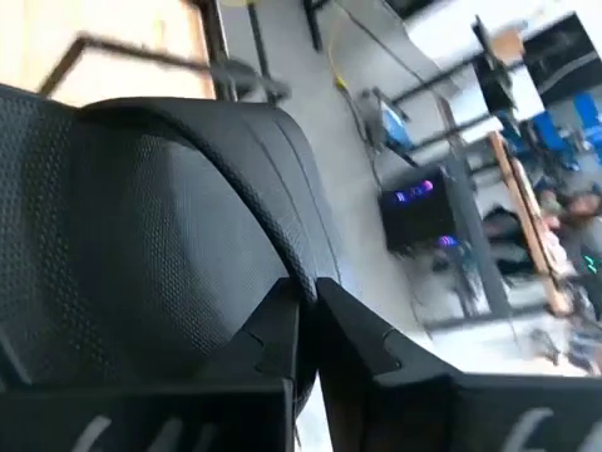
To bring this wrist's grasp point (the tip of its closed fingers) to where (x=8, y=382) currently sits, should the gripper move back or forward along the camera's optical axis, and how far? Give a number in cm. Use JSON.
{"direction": "back", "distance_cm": 3.9}

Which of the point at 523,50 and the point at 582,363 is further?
the point at 582,363

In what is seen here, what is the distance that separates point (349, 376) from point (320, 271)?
0.138 ft

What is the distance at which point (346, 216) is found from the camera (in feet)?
9.179

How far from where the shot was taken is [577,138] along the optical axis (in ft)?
10.905

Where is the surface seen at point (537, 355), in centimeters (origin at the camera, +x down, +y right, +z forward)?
(124.0, 224.3, 403.1)

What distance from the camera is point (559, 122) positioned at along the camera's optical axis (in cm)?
335.1

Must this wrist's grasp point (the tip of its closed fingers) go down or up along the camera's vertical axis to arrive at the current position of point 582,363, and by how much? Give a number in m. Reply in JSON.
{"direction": "down", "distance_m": 1.160}

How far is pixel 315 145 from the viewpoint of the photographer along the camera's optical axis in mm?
2775

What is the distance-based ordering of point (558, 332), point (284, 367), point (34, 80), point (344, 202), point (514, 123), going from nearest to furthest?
point (284, 367)
point (34, 80)
point (344, 202)
point (514, 123)
point (558, 332)

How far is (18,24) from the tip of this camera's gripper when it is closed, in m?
0.442

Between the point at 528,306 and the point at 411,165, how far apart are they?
1.471 meters

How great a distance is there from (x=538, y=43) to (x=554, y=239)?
4.635 ft

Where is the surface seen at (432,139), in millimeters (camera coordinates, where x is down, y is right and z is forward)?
(-749, 1133, 3643)

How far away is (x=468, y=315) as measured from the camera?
3.275 m

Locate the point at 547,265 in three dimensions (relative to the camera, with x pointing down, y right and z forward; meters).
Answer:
(0.267, 1.652, 2.856)

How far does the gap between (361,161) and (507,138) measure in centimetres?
112.0

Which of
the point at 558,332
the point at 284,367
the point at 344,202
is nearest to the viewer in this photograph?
the point at 284,367

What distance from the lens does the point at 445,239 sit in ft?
9.689

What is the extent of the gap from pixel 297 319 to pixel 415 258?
3388 mm

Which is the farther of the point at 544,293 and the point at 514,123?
the point at 514,123

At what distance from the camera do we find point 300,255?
0.336ft

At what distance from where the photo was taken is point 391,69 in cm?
460.1

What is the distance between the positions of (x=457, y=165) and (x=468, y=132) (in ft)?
1.674

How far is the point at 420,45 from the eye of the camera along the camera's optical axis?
472.7 centimetres

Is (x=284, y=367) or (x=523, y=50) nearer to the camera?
(x=284, y=367)

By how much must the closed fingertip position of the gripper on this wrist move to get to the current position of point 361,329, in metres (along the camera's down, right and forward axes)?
(0.000, 0.009, -0.034)
